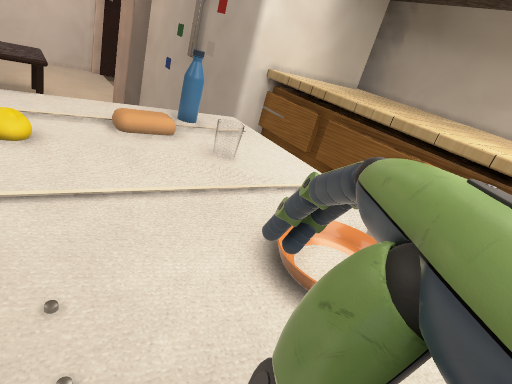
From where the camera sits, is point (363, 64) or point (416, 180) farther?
point (363, 64)

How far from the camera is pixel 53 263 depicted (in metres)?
0.36

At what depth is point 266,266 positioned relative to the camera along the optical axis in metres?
0.46

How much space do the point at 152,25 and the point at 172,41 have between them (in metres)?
0.54

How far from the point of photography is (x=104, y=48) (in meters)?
4.91

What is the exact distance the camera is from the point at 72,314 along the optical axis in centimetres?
31.1

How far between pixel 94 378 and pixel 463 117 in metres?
2.43

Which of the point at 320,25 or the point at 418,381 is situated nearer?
the point at 418,381

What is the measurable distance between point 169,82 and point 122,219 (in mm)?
2607

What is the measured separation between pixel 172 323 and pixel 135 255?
0.11 meters

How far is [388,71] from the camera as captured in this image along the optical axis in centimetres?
251.2

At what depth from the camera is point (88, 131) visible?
735 mm

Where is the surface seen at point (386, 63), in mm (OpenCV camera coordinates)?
(990, -975, 2523)

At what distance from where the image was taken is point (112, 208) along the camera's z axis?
1.600 ft

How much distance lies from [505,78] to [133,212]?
2279mm

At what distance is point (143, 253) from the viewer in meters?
0.42

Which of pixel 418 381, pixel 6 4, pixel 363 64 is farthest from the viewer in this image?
pixel 6 4

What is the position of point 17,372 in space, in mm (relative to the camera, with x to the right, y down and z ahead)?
(-182, 138, 254)

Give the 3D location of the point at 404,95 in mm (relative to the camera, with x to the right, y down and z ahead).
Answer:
(1080, -702, 2418)

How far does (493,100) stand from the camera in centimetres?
198.1

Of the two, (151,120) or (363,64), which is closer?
(151,120)

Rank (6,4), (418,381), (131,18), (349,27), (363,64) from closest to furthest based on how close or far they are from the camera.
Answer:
(418,381) → (349,27) → (363,64) → (131,18) → (6,4)

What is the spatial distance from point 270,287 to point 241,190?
0.28 meters
